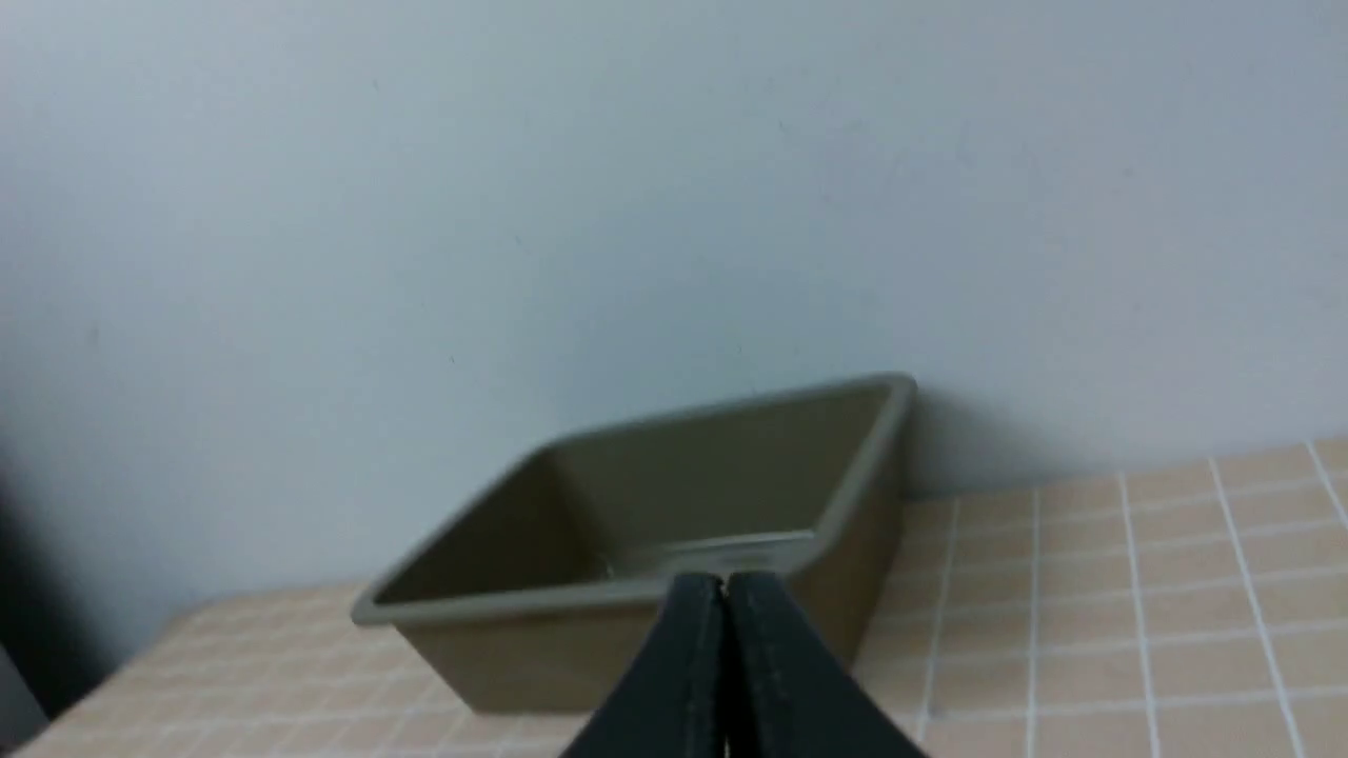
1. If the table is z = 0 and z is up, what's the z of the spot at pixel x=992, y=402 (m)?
approximately 0.054 m
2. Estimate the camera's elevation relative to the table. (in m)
approximately 0.293 m
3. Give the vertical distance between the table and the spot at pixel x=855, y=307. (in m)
approximately 0.133 m
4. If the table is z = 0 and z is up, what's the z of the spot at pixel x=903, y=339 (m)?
approximately 0.106 m
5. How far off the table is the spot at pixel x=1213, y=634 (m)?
approximately 0.000 m
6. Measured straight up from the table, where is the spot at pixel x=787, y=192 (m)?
approximately 0.215 m
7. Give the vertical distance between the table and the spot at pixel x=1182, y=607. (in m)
approximately 0.000 m
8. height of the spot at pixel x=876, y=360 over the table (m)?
approximately 0.096 m
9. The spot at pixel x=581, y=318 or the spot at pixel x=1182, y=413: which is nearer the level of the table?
the spot at pixel x=1182, y=413
